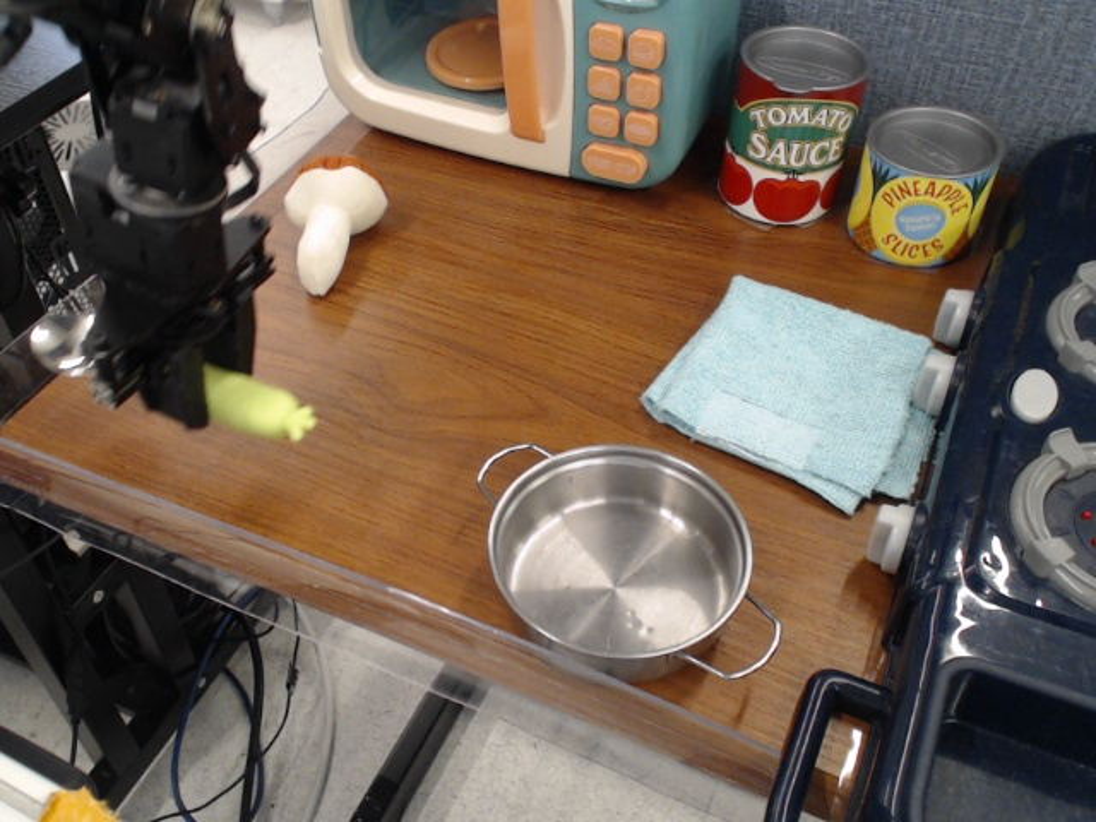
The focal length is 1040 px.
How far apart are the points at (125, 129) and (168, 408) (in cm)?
12.7
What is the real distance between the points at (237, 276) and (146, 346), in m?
0.051
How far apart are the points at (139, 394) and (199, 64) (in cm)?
15.4
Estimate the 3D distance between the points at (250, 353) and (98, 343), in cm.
8.2
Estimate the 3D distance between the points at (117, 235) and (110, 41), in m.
0.095
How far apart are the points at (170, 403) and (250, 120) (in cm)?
12.6
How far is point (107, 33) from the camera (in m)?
0.290
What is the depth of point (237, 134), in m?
0.364
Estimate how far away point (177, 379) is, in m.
0.403
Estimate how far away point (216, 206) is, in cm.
37.0
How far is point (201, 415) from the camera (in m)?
0.432
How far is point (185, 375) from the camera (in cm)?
40.6
